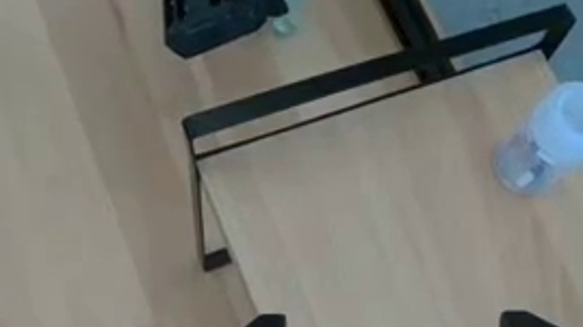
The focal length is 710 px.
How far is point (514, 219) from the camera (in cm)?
34.7
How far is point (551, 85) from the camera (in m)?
0.373
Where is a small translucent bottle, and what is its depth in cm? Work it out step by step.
Pixel: (568, 128)
Endpoints: (531, 117), (579, 165)
Span in pixels = √((579 − 531)² + (165 − 117)²) = 68 px
Real span ≈ 2.9 cm
Distance from the camera = focal length × real span / span in pixels = 710 × 2.9 / 68 = 30.3 cm
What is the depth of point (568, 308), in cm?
33.8
